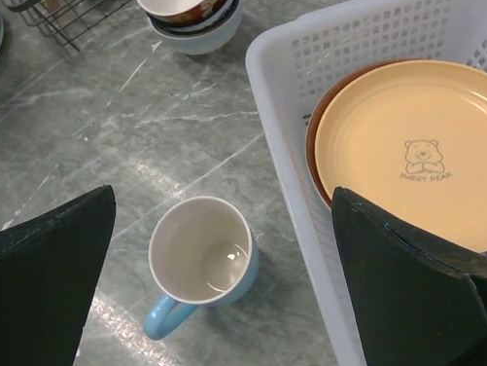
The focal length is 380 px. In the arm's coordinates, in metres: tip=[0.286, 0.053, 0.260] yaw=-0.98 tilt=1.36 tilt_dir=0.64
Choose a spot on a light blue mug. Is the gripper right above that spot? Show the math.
Light blue mug: at (204, 257)
Where the gripper would land: (280, 286)
Offset right in the image ≈ -0.071 m
Offset up in the image ≈ 0.026 m
Image right, in the arm's axes = (cos(yaw), sin(yaw)) = (cos(-0.98), sin(-0.98)) = (0.557, -0.830)
Image up, in the arm's axes = (-sin(yaw), cos(yaw)) = (0.830, 0.557)
Move = offset right × image right + offset up × image up = -0.071 × (0.557, -0.830) + 0.026 × (0.830, 0.557) = (-0.018, 0.073) m
Target = tip + move = (0.286, 0.053) + (-0.018, 0.073) = (0.268, 0.126) m
Distance to move = √((-0.018)² + 0.073²) = 0.075 m
Lined up (within 0.02 m)? 0.075 ≥ 0.02, so no
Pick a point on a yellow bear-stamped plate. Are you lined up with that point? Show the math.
Yellow bear-stamped plate: at (432, 138)
Where the gripper would land: (280, 286)
Offset right in the image ≈ 0.156 m
Offset up in the image ≈ 0.129 m
Image right, in the arm's axes = (cos(yaw), sin(yaw)) = (cos(-0.98), sin(-0.98)) = (0.557, -0.830)
Image up, in the arm's axes = (-sin(yaw), cos(yaw)) = (0.830, 0.557)
Move = offset right × image right + offset up × image up = 0.156 × (0.557, -0.830) + 0.129 × (0.830, 0.557) = (0.194, -0.058) m
Target = tip + move = (0.286, 0.053) + (0.194, -0.058) = (0.480, -0.005) m
Distance to move = √(0.194² + (-0.058)²) = 0.202 m
Lined up (within 0.02 m)? 0.202 ≥ 0.02, so no
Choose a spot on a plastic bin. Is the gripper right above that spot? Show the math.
Plastic bin: at (472, 17)
Where the gripper would land: (280, 286)
Offset right in the image ≈ 0.210 m
Offset up in the image ≈ 0.241 m
Image right, in the arm's axes = (cos(yaw), sin(yaw)) = (cos(-0.98), sin(-0.98)) = (0.557, -0.830)
Image up, in the arm's axes = (-sin(yaw), cos(yaw)) = (0.830, 0.557)
Move = offset right × image right + offset up × image up = 0.210 × (0.557, -0.830) + 0.241 × (0.830, 0.557) = (0.317, -0.040) m
Target = tip + move = (0.286, 0.053) + (0.317, -0.040) = (0.603, 0.013) m
Distance to move = √(0.317² + (-0.040)²) = 0.320 m
Lined up (within 0.02 m)? 0.320 ≥ 0.02, so no
